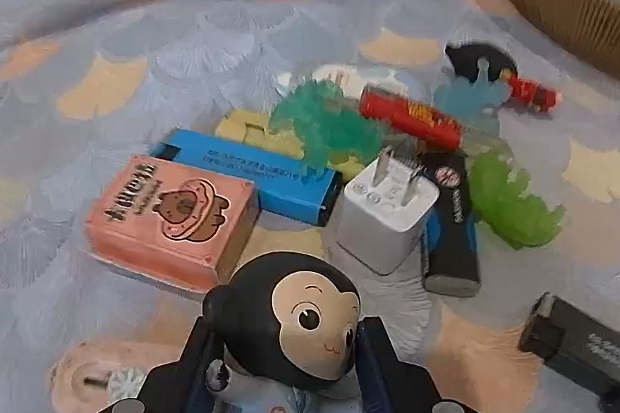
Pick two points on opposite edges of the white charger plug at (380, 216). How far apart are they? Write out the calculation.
Physical size ≈ 4.0 cm
Edges: (351, 254), (418, 168)
Size in pixels = sqrt((418 - 351)^2 + (254 - 168)^2) = 109 px
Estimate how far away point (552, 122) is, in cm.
22.0
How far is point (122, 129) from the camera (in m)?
0.20
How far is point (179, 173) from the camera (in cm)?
16.3
